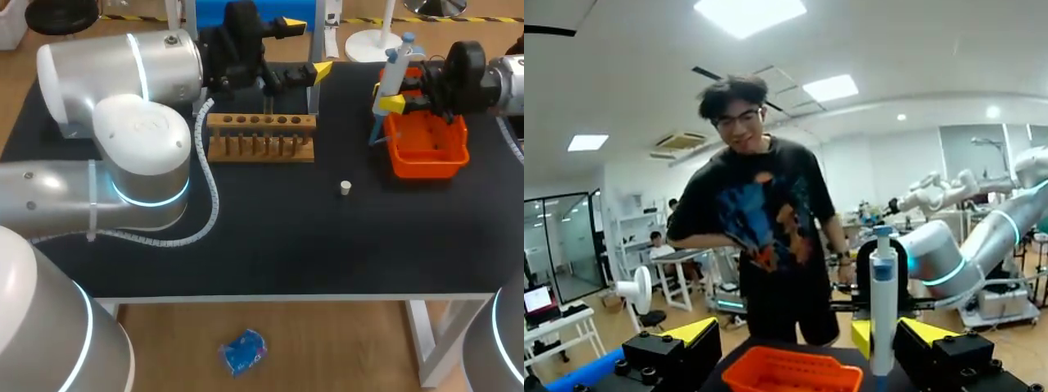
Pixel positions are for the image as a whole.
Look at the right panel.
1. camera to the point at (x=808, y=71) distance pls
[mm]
2477 millimeters
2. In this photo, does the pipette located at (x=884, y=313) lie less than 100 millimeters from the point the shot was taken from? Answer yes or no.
no
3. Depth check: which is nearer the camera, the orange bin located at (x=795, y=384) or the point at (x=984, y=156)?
the orange bin located at (x=795, y=384)
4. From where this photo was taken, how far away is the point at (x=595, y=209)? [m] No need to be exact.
4.24 meters
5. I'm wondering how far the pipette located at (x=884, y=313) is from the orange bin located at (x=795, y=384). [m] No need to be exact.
0.48 meters
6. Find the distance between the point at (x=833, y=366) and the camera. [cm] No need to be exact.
45 centimeters
